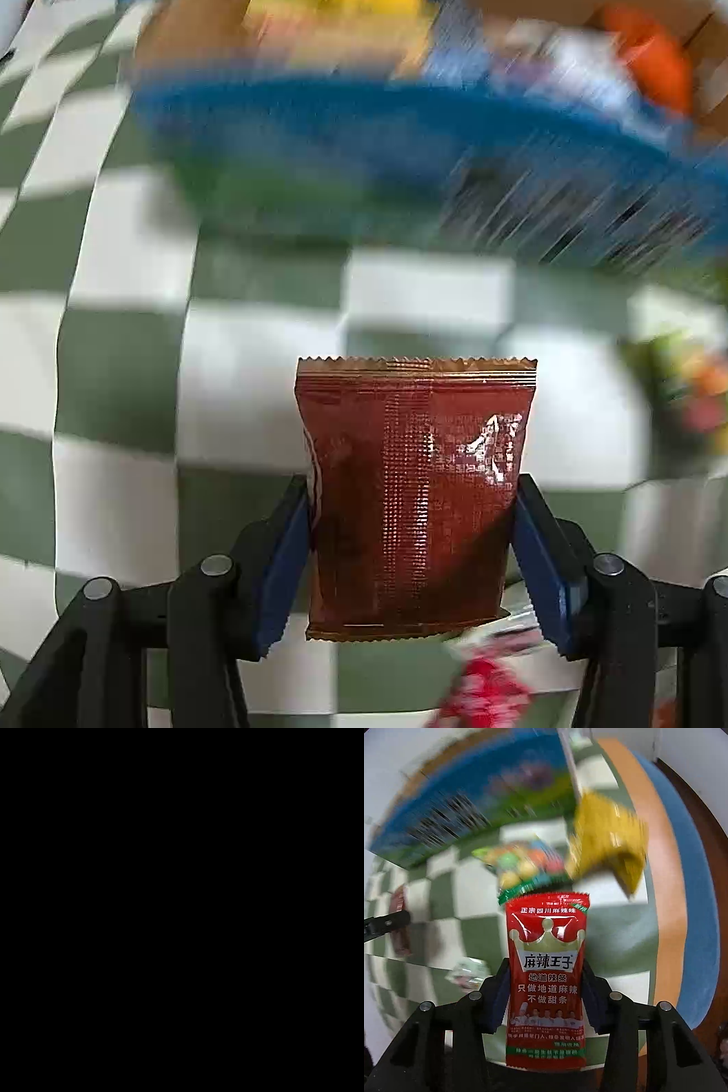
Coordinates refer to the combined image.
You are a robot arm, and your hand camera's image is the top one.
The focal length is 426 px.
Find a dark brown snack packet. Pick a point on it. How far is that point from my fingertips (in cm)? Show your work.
Where the fingertips would meet: at (417, 493), depth ≈ 13.1 cm
Dark brown snack packet: at (415, 497), depth ≈ 10.4 cm
Forward = object depth - fingertip depth = 10.4 - 13.1 = -2.7 cm
Right of the fingertips ≈ -0.1 cm
Down from the fingertips ≈ -0.6 cm
Straight-line distance = √(forward² + right² + down²) = √((-2.7)² + (-0.1)² + (-0.6)²) = 2.8 cm
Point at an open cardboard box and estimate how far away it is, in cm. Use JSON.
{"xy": [475, 42], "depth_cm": 19.6}
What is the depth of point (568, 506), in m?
0.206
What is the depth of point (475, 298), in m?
0.215
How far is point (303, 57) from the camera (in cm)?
15.2
